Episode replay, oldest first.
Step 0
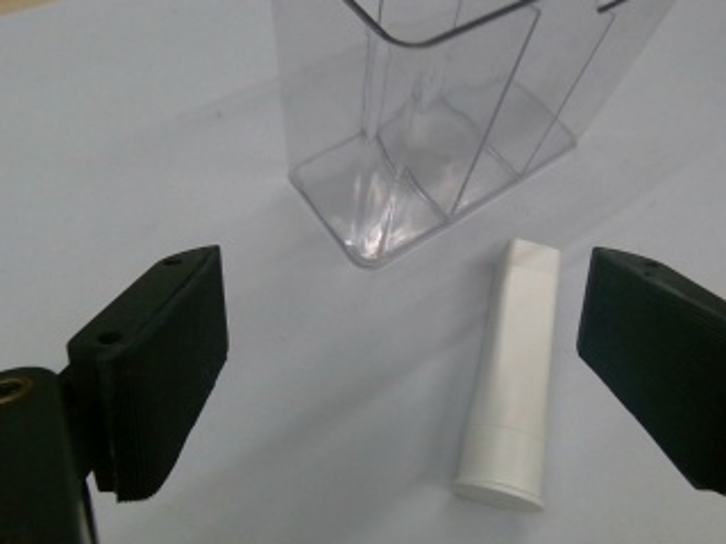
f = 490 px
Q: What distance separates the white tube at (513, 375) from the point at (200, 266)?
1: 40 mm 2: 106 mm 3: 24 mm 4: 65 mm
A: 2
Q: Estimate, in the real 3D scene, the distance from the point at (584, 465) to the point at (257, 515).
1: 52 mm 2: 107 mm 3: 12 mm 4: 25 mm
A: 2
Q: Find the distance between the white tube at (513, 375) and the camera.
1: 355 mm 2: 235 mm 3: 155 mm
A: 3
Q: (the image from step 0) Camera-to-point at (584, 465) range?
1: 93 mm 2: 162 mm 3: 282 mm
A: 2
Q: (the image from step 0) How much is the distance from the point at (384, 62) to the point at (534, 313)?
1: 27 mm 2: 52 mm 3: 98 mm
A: 3
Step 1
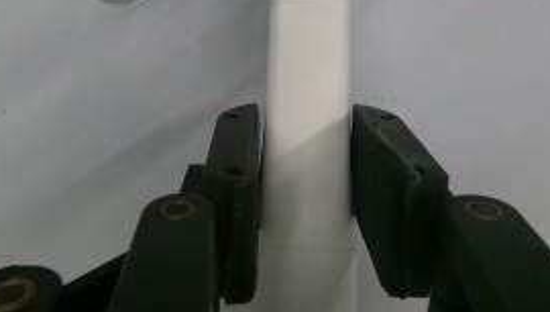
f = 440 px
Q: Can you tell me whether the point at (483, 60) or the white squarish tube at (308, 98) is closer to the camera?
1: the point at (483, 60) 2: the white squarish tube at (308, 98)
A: 2
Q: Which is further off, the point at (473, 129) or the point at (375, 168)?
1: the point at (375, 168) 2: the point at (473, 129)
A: 2
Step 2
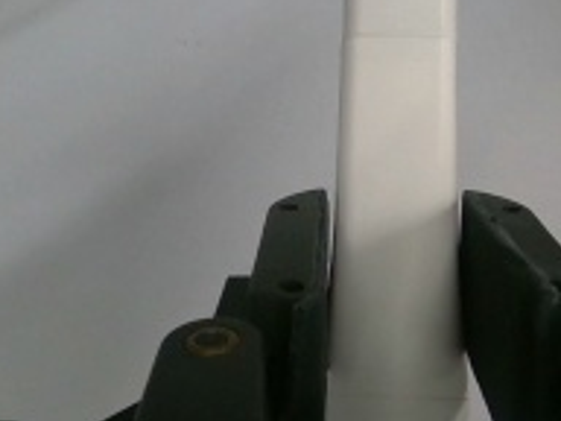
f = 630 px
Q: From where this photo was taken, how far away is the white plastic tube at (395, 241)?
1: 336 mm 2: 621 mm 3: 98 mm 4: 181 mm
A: 3
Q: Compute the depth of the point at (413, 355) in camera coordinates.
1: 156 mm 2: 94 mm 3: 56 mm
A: 2
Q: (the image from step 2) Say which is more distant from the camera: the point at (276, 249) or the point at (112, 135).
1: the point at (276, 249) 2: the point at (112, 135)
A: 2
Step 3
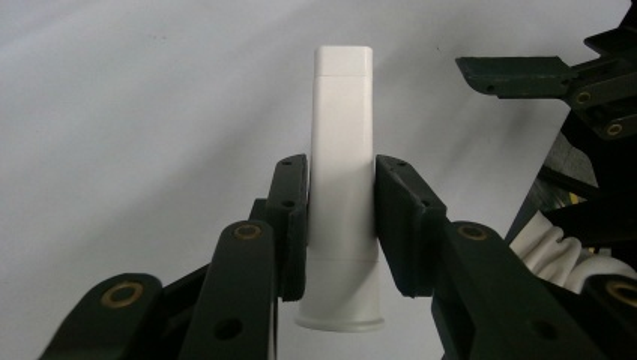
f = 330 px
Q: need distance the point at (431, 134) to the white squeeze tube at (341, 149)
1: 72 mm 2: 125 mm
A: 2
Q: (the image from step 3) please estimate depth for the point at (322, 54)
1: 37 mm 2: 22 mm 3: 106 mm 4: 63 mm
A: 3
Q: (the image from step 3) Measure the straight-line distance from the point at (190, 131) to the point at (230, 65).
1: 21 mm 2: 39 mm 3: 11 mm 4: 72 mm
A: 2
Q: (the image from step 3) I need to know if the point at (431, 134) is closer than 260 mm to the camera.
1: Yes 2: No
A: 1
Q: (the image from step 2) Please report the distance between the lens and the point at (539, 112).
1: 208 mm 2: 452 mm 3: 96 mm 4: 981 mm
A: 1
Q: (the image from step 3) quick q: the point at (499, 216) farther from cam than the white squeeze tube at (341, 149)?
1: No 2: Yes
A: 2
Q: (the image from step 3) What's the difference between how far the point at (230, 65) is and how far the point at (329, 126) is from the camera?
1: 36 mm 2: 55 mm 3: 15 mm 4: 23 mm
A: 2
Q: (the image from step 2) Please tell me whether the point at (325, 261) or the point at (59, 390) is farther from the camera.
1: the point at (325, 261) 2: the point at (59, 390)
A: 2
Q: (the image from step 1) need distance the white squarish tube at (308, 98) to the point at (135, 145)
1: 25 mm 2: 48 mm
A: 2
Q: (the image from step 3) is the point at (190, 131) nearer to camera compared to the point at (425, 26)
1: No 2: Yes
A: 2
